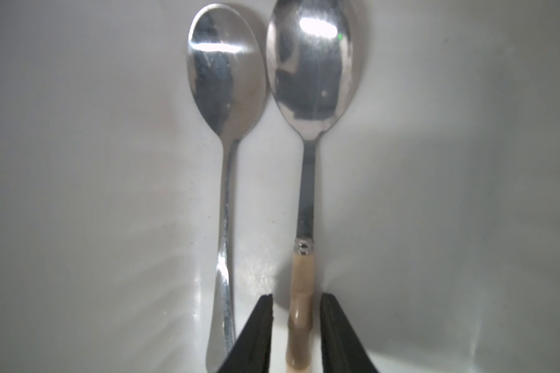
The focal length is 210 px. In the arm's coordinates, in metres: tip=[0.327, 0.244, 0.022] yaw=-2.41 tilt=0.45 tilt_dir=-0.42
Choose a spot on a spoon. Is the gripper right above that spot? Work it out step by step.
Spoon: at (225, 61)
Where the gripper would land: (297, 306)
Offset right in the picture ≈ -0.026 m
Offset up in the picture ≈ 0.096 m
Picture right, in the arm's axes = (cos(yaw), sin(yaw)) = (cos(-2.41), sin(-2.41)) = (-0.744, -0.668)
Picture up, in the arm's axes = (-sin(yaw), cos(yaw)) = (0.668, -0.744)
Move = offset right * picture right + offset up * picture up = -0.026 * (-0.744, -0.668) + 0.096 * (0.668, -0.744) = (0.083, -0.054) m
New position = tip + move = (0.327, 0.244) + (0.083, -0.054) = (0.410, 0.190) m
Distance to move = sqrt(0.083^2 + (-0.054)^2) = 0.099 m
Lined up (within 0.02 m)? 0.099 >= 0.02, so no
